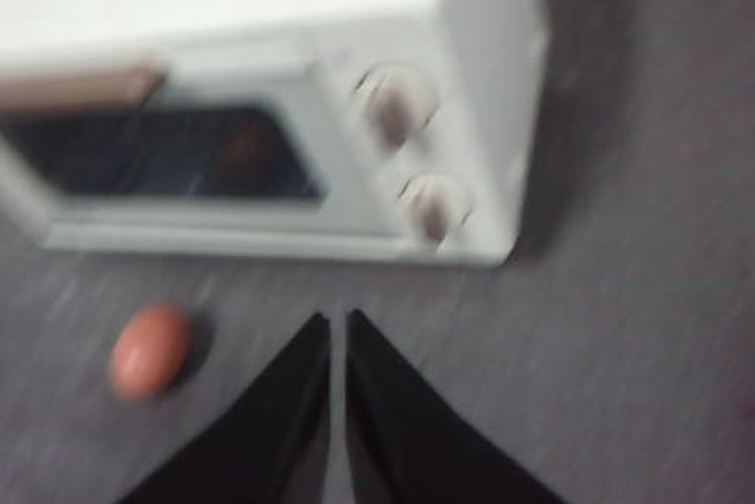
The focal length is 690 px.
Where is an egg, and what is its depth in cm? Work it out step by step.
Pixel: (150, 350)
Edges: (128, 399), (172, 304)
Size in pixels = sqrt((172 - 128)^2 + (399 - 304)^2) = 105 px
Actual size: about 6.4 cm
Distance from the camera = focal length * actual size / size in pixels = 690 * 6.4 / 105 = 42.1 cm
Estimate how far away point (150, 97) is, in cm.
36.7
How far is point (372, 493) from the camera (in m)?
0.096
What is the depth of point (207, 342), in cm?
45.2
